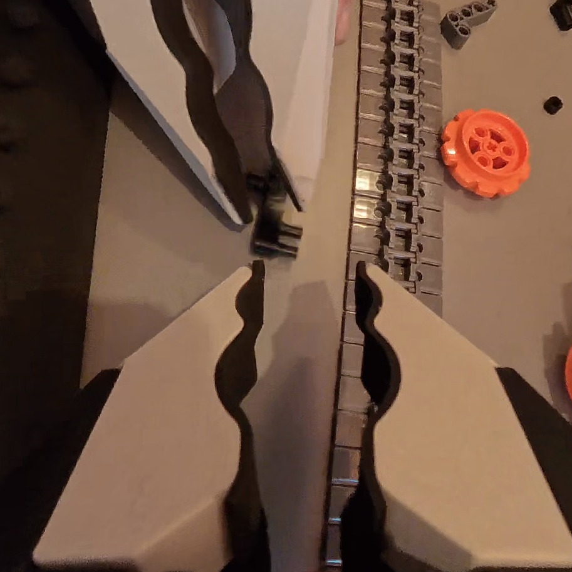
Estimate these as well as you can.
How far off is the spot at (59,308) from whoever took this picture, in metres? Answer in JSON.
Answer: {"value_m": 0.153}
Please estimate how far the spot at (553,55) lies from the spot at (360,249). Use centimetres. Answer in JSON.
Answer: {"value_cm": 15.6}
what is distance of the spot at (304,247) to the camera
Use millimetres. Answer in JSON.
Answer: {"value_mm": 191}
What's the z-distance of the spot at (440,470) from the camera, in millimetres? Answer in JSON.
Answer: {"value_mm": 72}
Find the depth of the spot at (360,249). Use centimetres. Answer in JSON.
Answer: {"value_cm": 19.2}
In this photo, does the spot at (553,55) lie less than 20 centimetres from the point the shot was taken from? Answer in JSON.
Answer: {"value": false}
